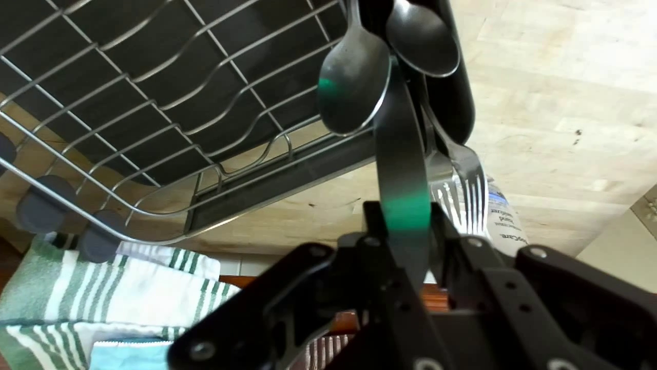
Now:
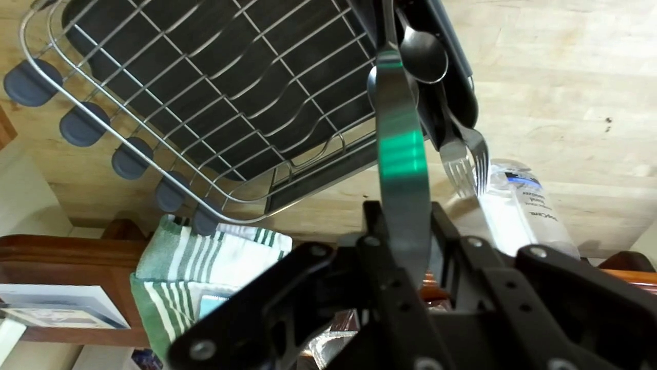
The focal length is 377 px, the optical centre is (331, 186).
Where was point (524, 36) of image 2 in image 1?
[509, 31]
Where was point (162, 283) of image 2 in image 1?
[35, 327]
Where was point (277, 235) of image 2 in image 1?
[201, 258]
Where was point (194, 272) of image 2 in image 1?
[83, 309]
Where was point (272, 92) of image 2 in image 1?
[196, 76]
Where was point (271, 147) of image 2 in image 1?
[195, 147]
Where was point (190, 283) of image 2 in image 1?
[77, 325]
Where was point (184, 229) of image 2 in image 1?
[67, 254]
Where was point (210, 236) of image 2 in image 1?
[107, 262]
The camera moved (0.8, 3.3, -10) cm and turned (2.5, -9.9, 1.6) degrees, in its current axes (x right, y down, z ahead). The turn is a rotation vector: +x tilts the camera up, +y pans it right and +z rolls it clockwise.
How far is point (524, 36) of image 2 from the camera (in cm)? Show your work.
Match in image 1: (509, 31)
Lens distortion: small
Corrected for the turn = (509, 31) rotated by (-2.5, 9.9, -1.6) degrees = (588, 29)
Parallax in x = 588 - 524 = 64 px
Pixels from centre = 588 - 331 = 257 px
Depth = (focal length * move right - pixels from centre * move ahead) / parallax = (377 * 0.8 - 257 * (-10)) / 64 = (301.6 - (-2570)) / 64 = 2871.6 / 64 = 44.9 cm
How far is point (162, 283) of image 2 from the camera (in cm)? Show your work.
Match in image 1: (35, 327)
Lens distortion: small
Corrected for the turn = (35, 327) rotated by (-2.5, 9.9, -1.6) degrees = (128, 336)
Parallax in y = 336 - 283 = 53 px
Pixels from centre = 336 - 186 = 150 px
Depth = (focal length * move down - pixels from centre * move ahead) / parallax = (377 * 3.3 - 150 * (-10)) / 53 = (1244.1 - (-1500)) / 53 = 2744.1 / 53 = 51.8 cm
